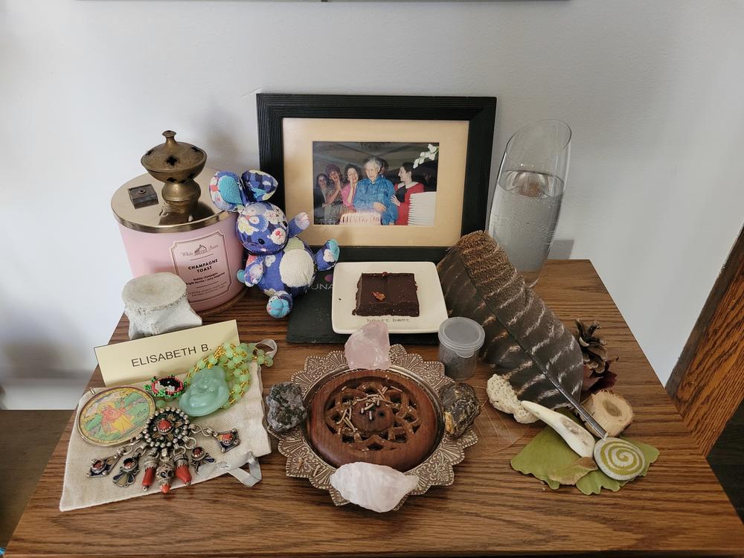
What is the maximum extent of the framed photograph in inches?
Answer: Approximately 8.5 in
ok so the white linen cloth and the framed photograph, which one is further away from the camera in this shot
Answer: The framed photograph
